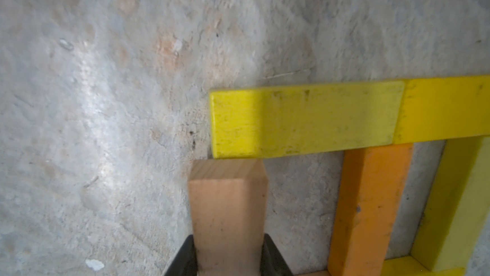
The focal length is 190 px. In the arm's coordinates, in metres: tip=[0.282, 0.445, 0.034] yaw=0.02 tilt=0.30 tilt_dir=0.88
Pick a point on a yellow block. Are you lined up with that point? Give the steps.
Yellow block: at (303, 118)
Spot straight below the gripper: (226, 243)
Offset right in the image ≈ 0.035 m
Offset up in the image ≈ 0.057 m
Image right, in the arm's axes = (cos(yaw), sin(yaw)) = (cos(0.02), sin(0.02)) = (1.000, 0.020)
Image up, in the arm's axes = (-sin(yaw), cos(yaw)) = (-0.020, 1.000)
Move = offset right × image right + offset up × image up = 0.035 × (1.000, 0.020) + 0.057 × (-0.020, 1.000) = (0.034, 0.058) m
Goal = tip + move = (0.282, 0.445) + (0.034, 0.058) = (0.316, 0.503) m
Distance to move = √(0.034² + 0.058²) = 0.067 m
Lined up (within 0.02 m)? 0.067 ≥ 0.02, so no
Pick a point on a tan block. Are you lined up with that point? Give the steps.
Tan block: at (226, 207)
Spot straight below the gripper: (226, 243)
Offset right in the image ≈ -0.002 m
Offset up in the image ≈ 0.026 m
Image right, in the arm's axes = (cos(yaw), sin(yaw)) = (cos(0.02), sin(0.02)) = (1.000, 0.020)
Image up, in the arm's axes = (-sin(yaw), cos(yaw)) = (-0.020, 1.000)
Move = offset right × image right + offset up × image up = -0.002 × (1.000, 0.020) + 0.026 × (-0.020, 1.000) = (-0.003, 0.026) m
Goal = tip + move = (0.282, 0.445) + (-0.003, 0.026) = (0.279, 0.471) m
Distance to move = √((-0.003)² + 0.026²) = 0.026 m
Lined up (within 0.02 m)? 0.026 ≥ 0.02, so no
